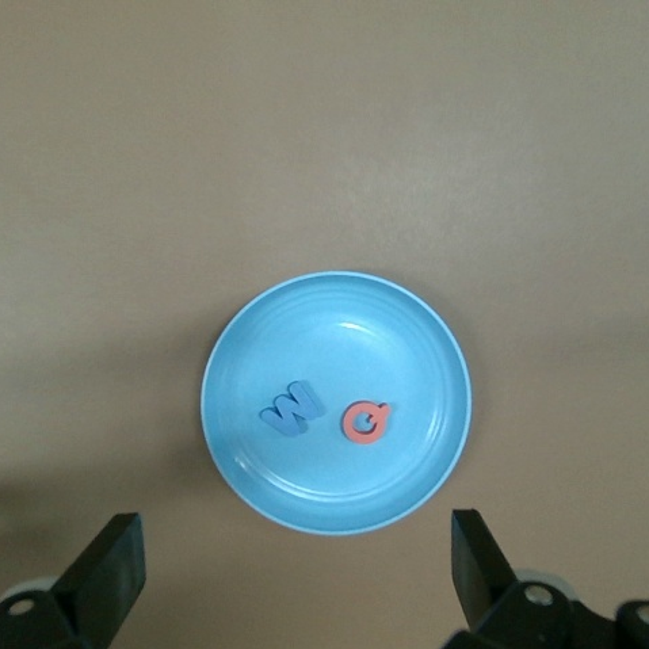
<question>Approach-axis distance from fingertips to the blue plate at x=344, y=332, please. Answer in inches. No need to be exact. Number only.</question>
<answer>9</answer>
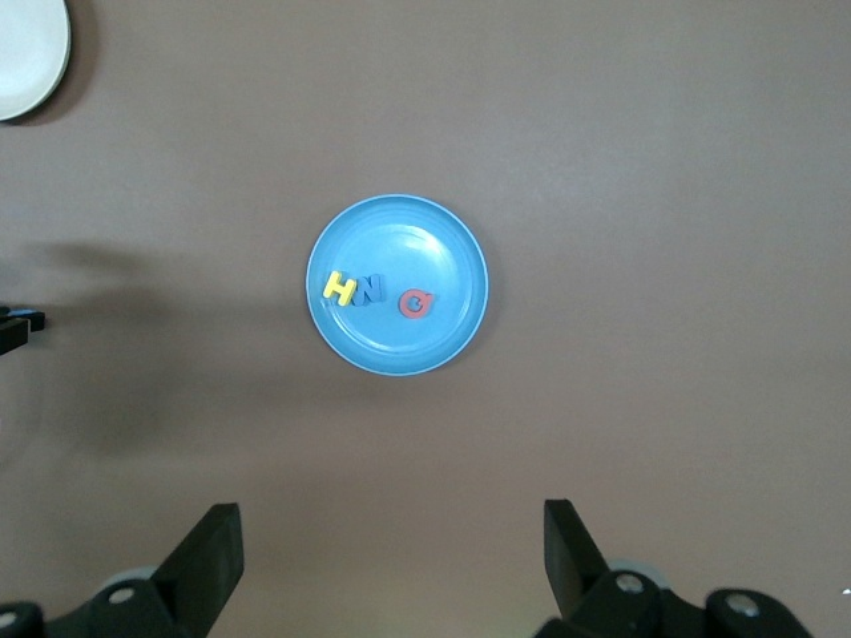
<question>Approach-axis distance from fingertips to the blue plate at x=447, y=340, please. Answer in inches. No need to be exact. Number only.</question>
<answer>16</answer>
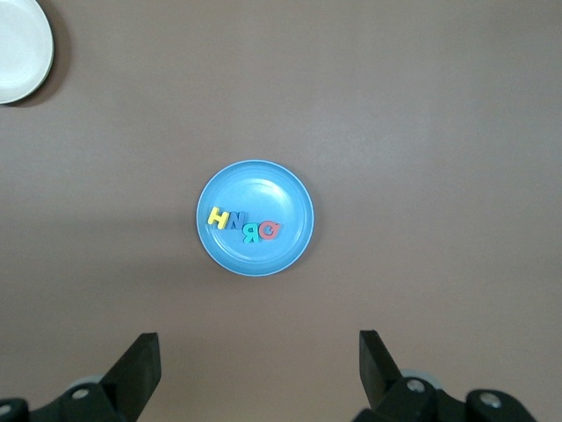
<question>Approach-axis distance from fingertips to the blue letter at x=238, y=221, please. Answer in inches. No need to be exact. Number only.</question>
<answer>17</answer>
